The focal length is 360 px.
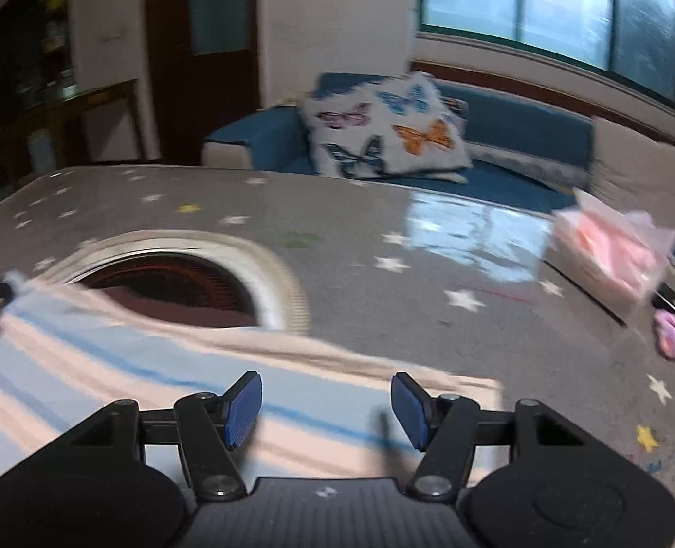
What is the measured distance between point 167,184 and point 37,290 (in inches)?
9.62

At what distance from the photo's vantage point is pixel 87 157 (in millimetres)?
2332

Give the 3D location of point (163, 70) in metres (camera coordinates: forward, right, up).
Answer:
(1.901, -1.120, 1.354)

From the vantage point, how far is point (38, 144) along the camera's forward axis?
2.857 metres

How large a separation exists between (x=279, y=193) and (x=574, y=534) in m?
0.416

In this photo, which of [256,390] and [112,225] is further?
[112,225]

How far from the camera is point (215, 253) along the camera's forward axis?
1.019 ft

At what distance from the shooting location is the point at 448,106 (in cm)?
139.2

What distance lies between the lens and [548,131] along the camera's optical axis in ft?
4.411

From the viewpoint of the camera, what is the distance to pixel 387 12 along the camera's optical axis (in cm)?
142.4

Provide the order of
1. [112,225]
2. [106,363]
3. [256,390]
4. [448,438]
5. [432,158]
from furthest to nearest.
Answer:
[432,158] > [112,225] > [106,363] > [256,390] > [448,438]

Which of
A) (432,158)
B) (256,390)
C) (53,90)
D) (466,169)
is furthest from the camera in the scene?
(53,90)

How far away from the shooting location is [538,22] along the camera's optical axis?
1.647m

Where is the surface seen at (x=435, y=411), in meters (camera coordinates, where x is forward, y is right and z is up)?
(0.094, 0.028, -0.038)

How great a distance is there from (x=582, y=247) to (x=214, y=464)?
0.325 metres

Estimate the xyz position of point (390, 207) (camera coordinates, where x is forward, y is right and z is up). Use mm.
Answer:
(387, 58, 73)

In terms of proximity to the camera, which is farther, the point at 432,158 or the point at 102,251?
the point at 432,158

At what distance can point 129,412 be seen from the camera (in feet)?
0.247

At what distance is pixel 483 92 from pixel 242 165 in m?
1.099

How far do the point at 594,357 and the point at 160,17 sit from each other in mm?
2590

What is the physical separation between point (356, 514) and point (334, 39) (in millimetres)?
1944

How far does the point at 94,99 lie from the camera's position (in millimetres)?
1611
